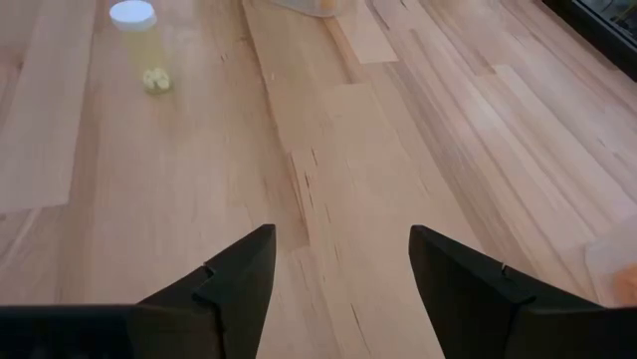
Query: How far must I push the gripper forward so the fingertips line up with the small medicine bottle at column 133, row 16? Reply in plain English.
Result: The fingertips would come level with the small medicine bottle at column 133, row 16 after a forward move of 13.8 centimetres.
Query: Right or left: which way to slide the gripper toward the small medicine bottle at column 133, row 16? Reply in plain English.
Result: To reach the small medicine bottle at column 133, row 16, the hand has to go left.
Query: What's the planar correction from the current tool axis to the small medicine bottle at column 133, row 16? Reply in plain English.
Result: To line the gripper up with the small medicine bottle at column 133, row 16 in its own frame, it should move 13.0 centimetres left and 8.4 centimetres up.
